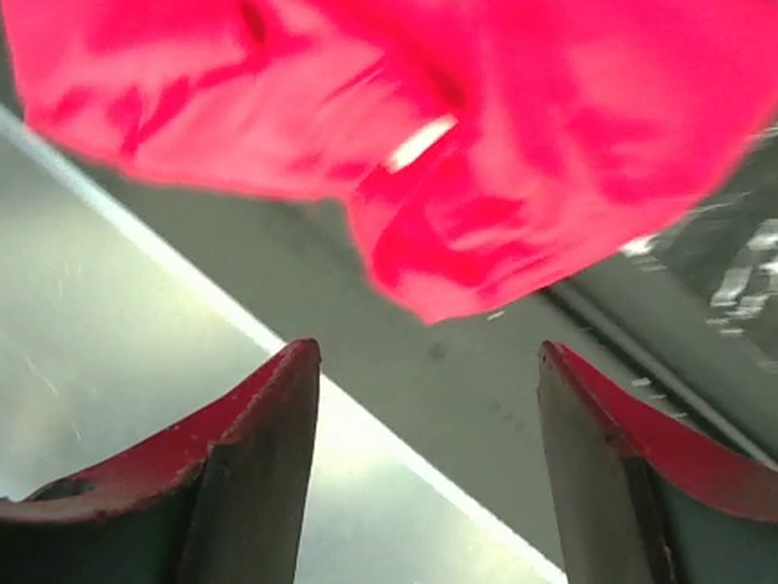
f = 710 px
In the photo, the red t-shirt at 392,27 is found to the left of the gripper.
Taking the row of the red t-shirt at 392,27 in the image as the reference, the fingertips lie below it.
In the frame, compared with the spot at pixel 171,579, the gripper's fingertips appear higher.
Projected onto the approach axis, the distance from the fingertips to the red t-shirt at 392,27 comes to 16.1 cm.
